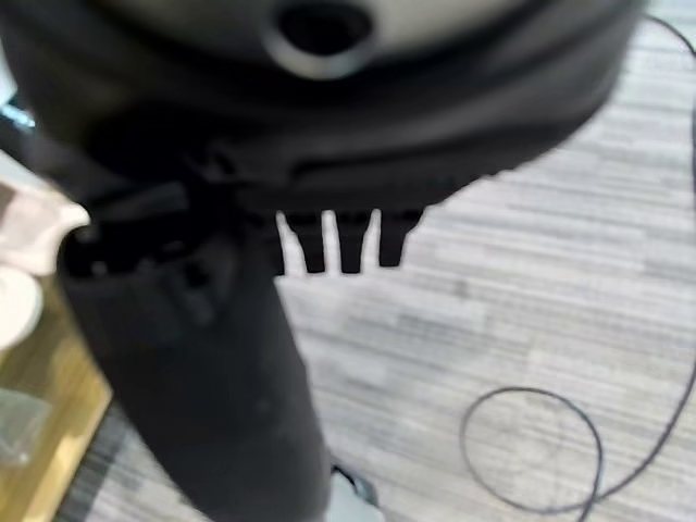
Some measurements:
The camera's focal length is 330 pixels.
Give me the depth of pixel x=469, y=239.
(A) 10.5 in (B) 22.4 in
B
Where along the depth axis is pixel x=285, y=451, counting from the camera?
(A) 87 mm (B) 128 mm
A
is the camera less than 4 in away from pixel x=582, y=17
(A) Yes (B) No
A
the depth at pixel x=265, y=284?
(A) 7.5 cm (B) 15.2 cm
A
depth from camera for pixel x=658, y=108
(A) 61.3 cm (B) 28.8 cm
A
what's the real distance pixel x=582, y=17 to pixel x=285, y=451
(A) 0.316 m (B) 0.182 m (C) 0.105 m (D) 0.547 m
C
